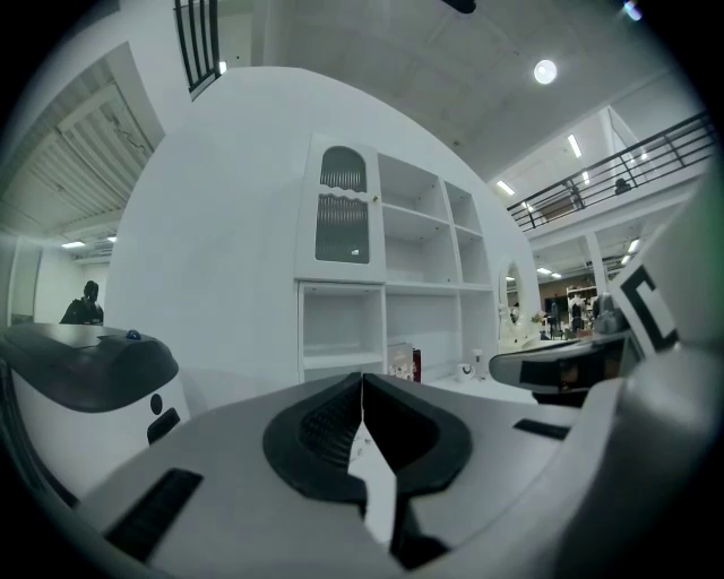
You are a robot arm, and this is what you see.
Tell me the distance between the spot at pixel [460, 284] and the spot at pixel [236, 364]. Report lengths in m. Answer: 1.073 meters
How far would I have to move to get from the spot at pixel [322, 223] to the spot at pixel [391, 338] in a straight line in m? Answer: 0.635 meters
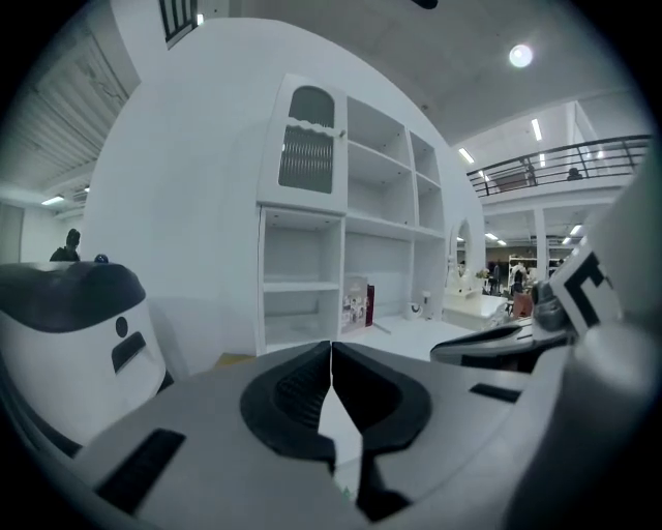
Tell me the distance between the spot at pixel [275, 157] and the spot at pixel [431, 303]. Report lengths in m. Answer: 1.137 meters
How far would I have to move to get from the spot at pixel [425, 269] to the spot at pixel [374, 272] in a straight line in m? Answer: 0.379 meters
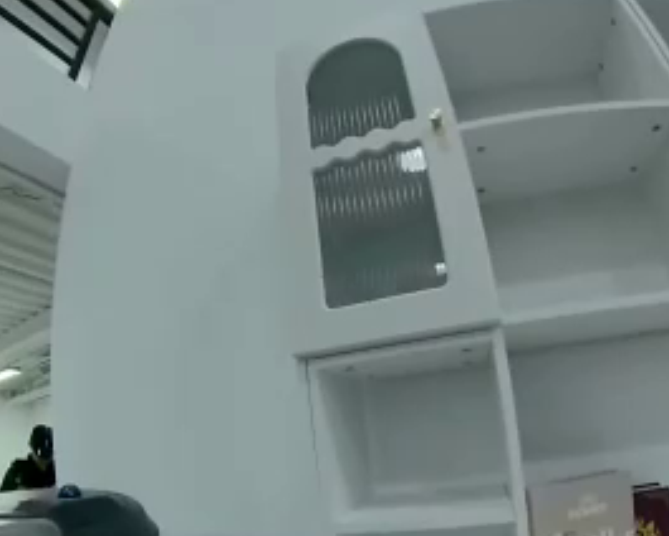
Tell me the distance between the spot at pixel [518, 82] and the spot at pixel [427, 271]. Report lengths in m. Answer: 0.664 meters
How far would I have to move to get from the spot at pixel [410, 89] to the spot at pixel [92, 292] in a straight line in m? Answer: 1.193 meters
